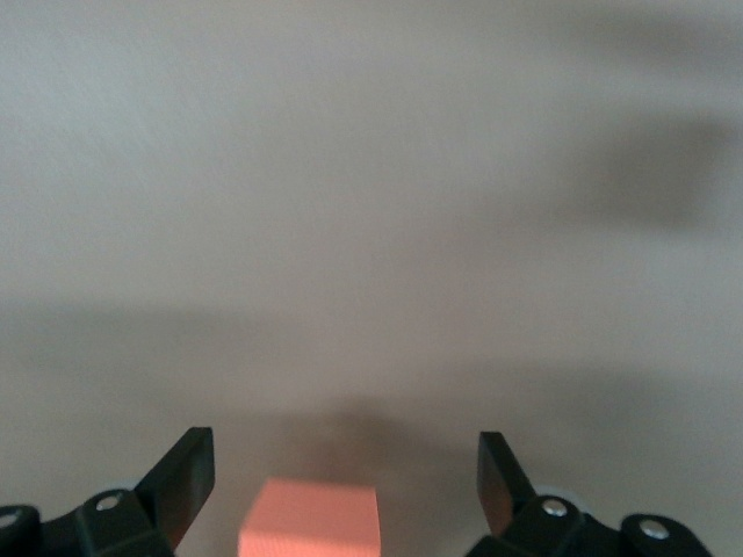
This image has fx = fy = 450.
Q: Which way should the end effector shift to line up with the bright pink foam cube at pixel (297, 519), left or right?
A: left
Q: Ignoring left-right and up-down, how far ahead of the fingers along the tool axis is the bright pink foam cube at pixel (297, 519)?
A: roughly 4.0 cm
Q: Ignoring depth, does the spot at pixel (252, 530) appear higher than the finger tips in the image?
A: no
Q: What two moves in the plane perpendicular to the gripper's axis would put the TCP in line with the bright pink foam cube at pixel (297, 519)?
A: left: 2.6 cm, down: 5.1 cm
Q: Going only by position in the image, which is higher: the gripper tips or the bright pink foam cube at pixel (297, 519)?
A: the gripper tips
